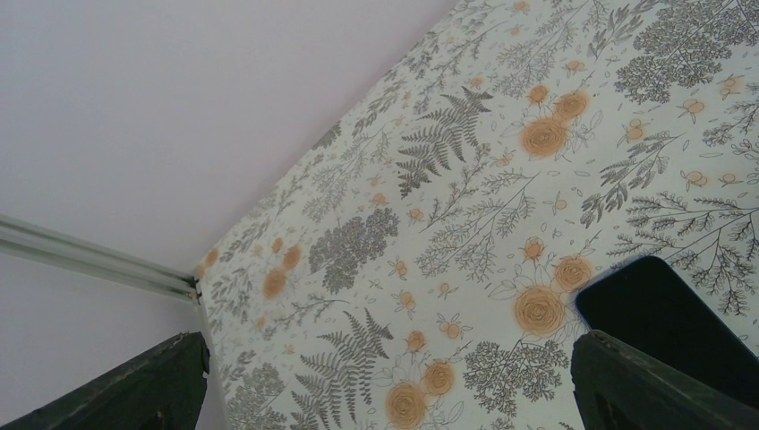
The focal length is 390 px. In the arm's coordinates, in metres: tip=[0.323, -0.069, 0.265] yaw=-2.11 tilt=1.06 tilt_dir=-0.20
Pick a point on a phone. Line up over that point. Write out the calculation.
Phone: at (641, 305)
Spot straight below the gripper: (566, 409)
Offset right in the image ≈ 0.068 m
Offset up in the image ≈ 0.065 m
Image right, in the arm's axes = (cos(yaw), sin(yaw)) = (cos(-2.11), sin(-2.11)) = (-0.513, -0.858)
Image up, in the arm's axes = (-sin(yaw), cos(yaw)) = (0.858, -0.513)
Move = offset right · image right + offset up · image up = 0.068 · (-0.513, -0.858) + 0.065 · (0.858, -0.513) = (0.021, -0.092) m
New position = tip + move = (0.323, -0.069) + (0.021, -0.092) = (0.344, -0.161) m
Distance to move = √(0.021² + (-0.092)²) = 0.094 m
Lined up already (within 0.02 m)? 0.094 ≥ 0.02, so no
